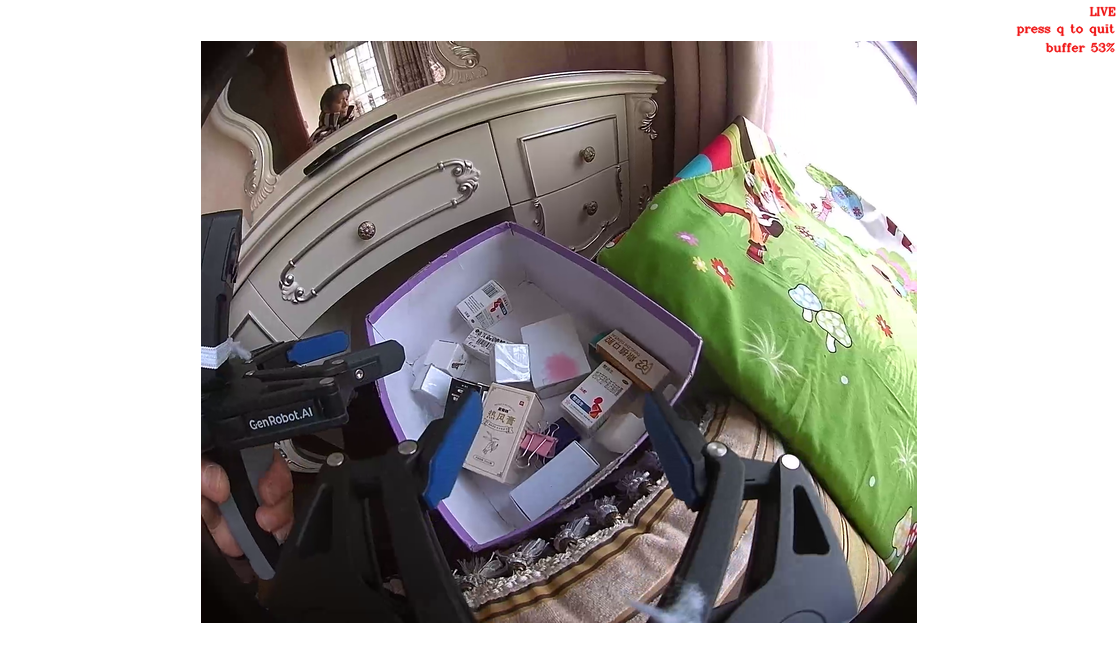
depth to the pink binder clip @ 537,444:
25 cm
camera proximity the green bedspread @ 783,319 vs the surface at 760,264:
the green bedspread @ 783,319
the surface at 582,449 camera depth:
23 cm
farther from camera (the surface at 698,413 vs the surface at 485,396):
the surface at 485,396
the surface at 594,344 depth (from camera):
32 cm
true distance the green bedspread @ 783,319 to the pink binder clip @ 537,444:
27 cm
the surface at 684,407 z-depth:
23 cm
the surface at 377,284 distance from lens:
41 cm
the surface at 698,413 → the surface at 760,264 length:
19 cm
